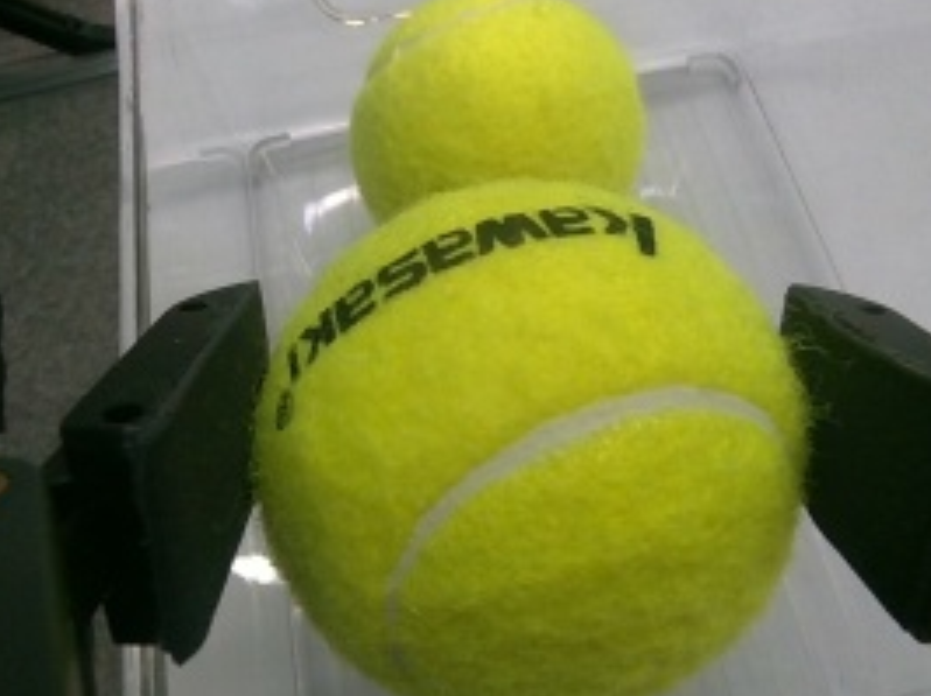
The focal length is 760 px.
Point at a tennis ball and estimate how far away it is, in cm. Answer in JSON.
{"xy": [530, 417], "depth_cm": 7.6}
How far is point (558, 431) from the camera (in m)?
0.076
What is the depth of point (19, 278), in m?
1.025
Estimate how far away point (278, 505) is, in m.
0.093
